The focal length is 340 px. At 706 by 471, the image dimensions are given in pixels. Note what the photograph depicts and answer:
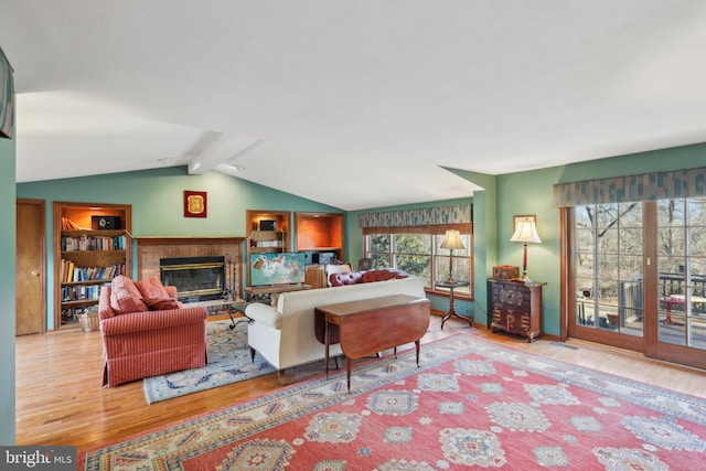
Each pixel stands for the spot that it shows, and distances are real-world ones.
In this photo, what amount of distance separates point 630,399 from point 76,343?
5852mm

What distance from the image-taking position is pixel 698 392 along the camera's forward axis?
110 inches

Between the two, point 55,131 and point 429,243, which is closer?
point 55,131

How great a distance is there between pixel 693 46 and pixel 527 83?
0.68m

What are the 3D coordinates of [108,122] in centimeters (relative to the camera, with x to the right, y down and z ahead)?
(-189, -87, 266)

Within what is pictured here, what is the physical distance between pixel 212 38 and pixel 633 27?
1732 mm

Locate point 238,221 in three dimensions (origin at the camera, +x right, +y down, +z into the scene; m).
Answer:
(-2.14, -0.27, 6.46)

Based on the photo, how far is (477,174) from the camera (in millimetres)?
4738

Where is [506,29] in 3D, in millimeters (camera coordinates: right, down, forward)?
(636, -853, 1422)

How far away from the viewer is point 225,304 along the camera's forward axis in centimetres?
555

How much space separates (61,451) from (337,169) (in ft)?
13.4

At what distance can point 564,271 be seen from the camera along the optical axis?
4.18 meters

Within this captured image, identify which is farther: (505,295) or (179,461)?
(505,295)

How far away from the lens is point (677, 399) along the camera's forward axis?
2.66m

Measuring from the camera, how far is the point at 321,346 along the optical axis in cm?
328

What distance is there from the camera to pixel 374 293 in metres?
3.62

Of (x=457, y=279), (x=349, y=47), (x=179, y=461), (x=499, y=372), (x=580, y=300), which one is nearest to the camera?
(x=349, y=47)

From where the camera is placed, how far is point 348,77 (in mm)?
1865

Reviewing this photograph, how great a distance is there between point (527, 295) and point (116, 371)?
4396 millimetres

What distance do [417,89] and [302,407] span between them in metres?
2.37

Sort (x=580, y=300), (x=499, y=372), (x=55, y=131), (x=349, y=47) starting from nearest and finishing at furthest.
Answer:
(x=349, y=47) → (x=55, y=131) → (x=499, y=372) → (x=580, y=300)

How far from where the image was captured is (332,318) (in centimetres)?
292

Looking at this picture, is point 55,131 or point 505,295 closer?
point 55,131
